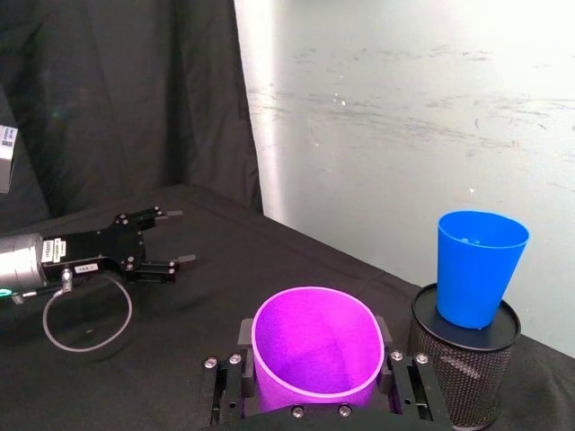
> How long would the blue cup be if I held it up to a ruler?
0.095 m
